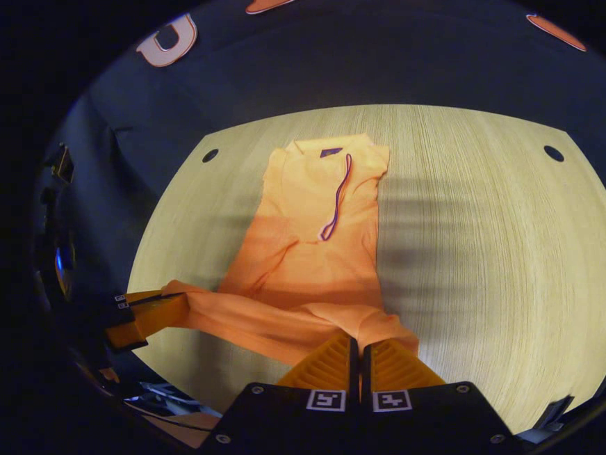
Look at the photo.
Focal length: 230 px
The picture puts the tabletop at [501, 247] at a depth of 198 millimeters.
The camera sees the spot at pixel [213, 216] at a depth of 417 millimeters.
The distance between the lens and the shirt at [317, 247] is 287 millimeters.
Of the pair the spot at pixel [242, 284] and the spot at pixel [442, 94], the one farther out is the spot at pixel [442, 94].
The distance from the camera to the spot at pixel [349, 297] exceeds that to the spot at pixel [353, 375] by 156 millimeters.
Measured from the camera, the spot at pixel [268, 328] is 165 millimeters away.
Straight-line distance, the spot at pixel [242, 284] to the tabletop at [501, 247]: 355 millimeters.
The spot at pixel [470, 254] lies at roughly 214 millimeters from the camera.
